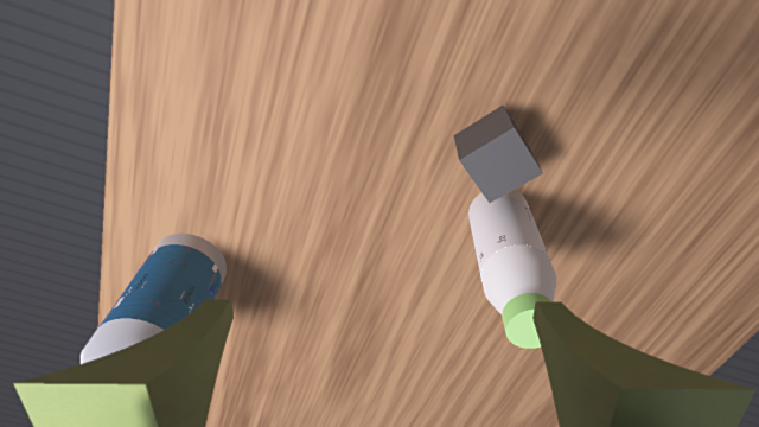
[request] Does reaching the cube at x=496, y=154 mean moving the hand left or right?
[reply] right
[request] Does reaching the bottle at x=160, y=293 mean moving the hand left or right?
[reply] left
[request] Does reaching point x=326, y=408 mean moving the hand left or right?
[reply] left
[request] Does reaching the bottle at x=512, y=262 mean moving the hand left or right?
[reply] right
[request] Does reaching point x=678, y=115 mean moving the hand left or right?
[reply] right
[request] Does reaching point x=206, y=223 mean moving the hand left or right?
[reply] left
